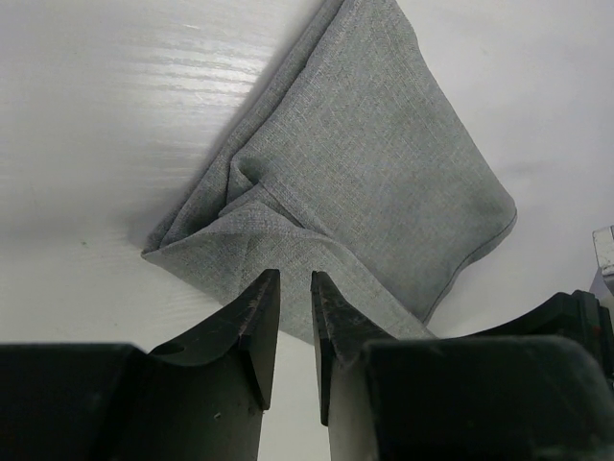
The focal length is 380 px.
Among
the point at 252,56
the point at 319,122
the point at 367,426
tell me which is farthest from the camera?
the point at 319,122

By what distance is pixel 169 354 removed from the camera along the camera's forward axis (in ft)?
0.23

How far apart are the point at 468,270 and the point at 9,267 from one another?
0.34 m

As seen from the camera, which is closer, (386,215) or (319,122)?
(319,122)

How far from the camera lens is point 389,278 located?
0.29 m

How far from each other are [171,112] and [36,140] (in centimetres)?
5.1

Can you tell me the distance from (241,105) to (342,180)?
79 millimetres

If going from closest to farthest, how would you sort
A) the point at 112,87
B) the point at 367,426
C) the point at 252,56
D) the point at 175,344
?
the point at 367,426 < the point at 175,344 < the point at 112,87 < the point at 252,56

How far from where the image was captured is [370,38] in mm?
206

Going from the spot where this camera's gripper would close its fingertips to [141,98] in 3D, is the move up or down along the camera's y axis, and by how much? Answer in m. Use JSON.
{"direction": "up", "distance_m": 0.073}

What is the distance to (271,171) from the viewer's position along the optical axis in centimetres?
20.0

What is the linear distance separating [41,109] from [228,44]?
0.08 metres

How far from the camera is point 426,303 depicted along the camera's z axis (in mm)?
331

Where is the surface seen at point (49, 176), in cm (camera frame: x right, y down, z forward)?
(-10.1, -2.3, 14.4)

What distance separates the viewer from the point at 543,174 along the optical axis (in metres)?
0.38

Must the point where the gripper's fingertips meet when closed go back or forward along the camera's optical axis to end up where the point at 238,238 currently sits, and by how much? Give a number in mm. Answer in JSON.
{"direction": "forward", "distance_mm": 44}

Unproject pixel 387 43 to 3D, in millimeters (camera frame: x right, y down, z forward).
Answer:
(44, -110, 213)

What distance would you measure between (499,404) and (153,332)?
19.1 cm

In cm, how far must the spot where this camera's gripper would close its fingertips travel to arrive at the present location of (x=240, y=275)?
6.4

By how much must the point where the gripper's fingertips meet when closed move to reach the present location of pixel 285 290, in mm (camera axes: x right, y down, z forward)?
(-9, 17, 79)

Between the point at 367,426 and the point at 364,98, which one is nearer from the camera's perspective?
the point at 367,426

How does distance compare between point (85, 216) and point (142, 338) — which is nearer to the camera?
point (85, 216)

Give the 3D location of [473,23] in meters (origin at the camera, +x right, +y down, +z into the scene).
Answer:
(0.109, -0.141, 0.248)

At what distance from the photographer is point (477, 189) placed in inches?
12.48

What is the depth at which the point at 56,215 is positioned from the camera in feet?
0.49

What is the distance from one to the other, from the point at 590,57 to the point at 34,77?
43.9 cm

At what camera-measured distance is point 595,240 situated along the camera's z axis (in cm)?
20.6
